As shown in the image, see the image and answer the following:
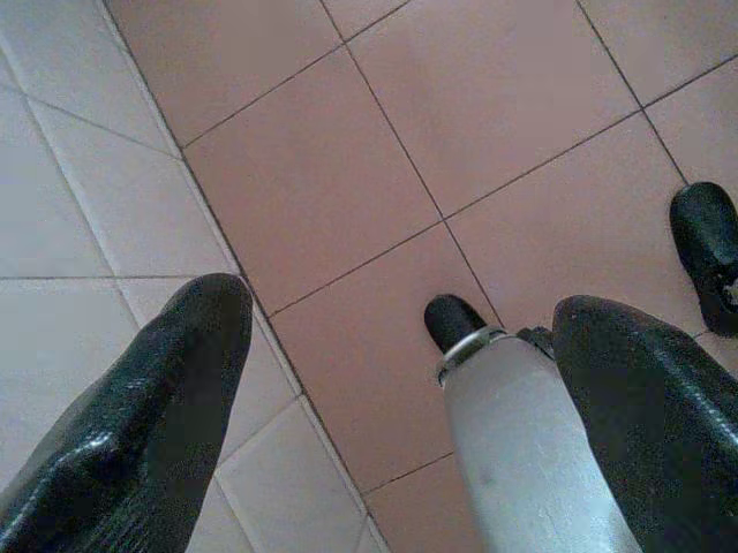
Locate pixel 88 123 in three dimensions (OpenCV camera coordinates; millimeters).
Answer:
(-339, -179, 547)

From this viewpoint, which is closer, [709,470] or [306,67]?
[709,470]

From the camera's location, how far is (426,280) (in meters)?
0.668

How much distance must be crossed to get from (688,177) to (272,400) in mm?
611

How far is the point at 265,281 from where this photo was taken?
71.8 cm

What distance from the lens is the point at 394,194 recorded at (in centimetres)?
67.4

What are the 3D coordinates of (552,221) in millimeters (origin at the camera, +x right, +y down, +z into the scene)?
(240, -72, 631)

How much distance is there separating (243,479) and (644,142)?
63.2 cm

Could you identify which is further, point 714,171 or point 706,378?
point 714,171

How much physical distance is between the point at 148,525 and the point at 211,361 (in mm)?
25

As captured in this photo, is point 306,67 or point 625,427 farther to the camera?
point 306,67

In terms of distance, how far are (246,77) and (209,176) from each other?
163 millimetres

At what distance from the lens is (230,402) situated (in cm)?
9.1

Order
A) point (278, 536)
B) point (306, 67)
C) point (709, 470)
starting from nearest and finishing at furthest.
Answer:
point (709, 470) < point (278, 536) < point (306, 67)

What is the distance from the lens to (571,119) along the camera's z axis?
62.6cm

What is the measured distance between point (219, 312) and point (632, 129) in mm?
668

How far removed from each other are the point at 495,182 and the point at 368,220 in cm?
18.6

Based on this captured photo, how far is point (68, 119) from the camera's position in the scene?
0.517 meters

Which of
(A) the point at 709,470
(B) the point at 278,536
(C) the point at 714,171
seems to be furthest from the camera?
(C) the point at 714,171

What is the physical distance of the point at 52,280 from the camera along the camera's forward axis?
377 mm

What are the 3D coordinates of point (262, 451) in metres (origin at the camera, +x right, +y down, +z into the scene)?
(-0.132, 0.206, 0.545)

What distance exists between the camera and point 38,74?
50.9cm

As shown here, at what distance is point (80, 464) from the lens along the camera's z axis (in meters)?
0.053
